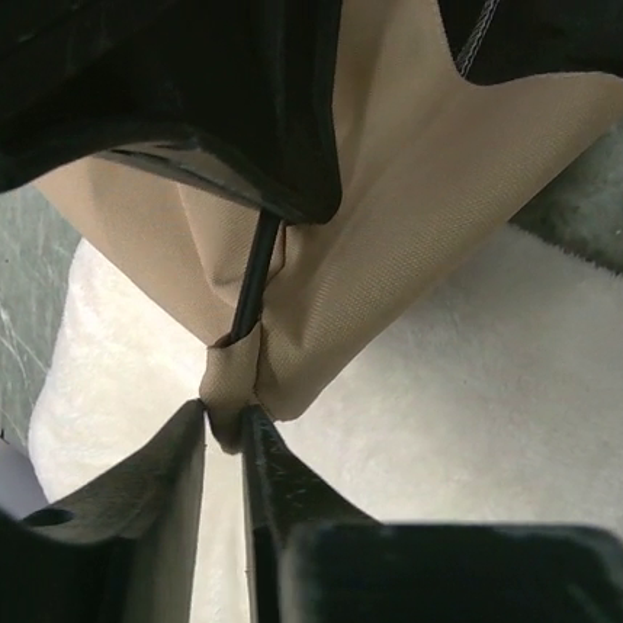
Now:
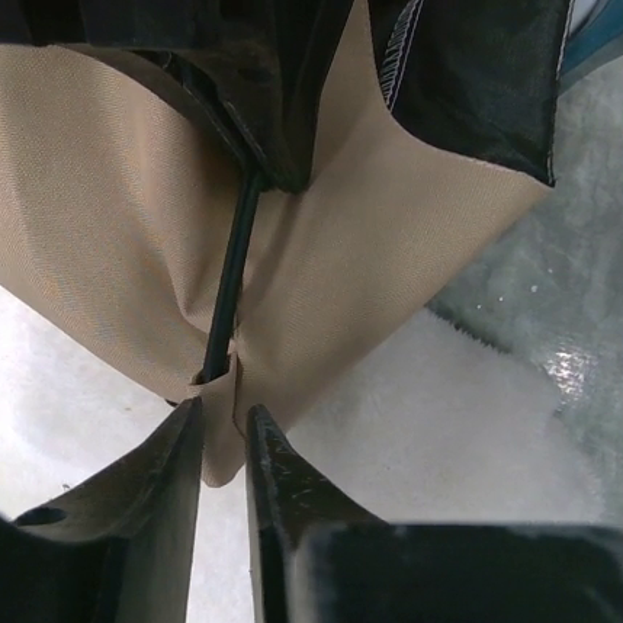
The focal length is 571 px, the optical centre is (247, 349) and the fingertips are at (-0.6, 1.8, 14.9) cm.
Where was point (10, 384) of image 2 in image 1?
[165, 322]
